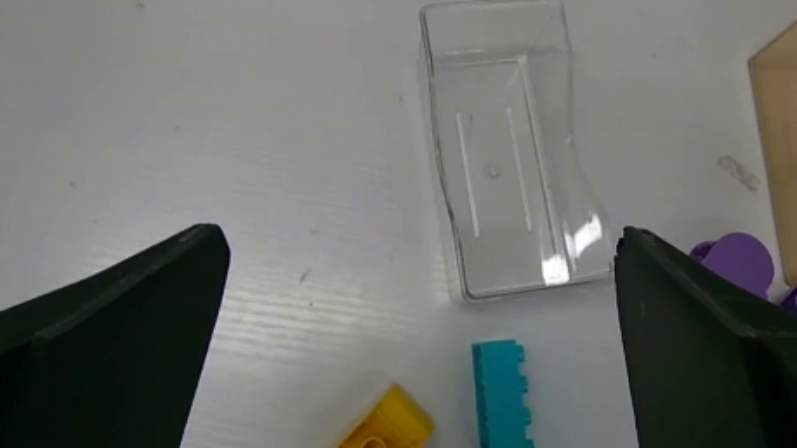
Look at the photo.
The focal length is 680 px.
Quick check: is the gripper on the right side of the long teal plastic brick at pixel (497, 360)? no
Moving the gripper 4 cm ahead, are its fingertips left short of the yellow plastic brick at pixel (382, 443)? no
Should the gripper move right or left so that it ends up closer to the yellow plastic brick at pixel (382, 443)? left
